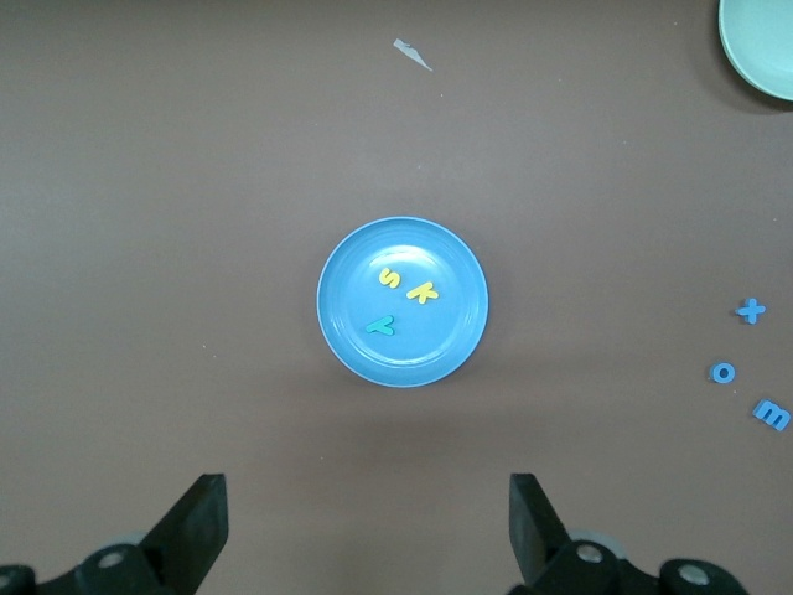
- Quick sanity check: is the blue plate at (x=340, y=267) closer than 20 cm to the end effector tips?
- No.
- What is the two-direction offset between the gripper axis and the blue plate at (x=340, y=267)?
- 6.1 cm to the left / 6.9 cm up.
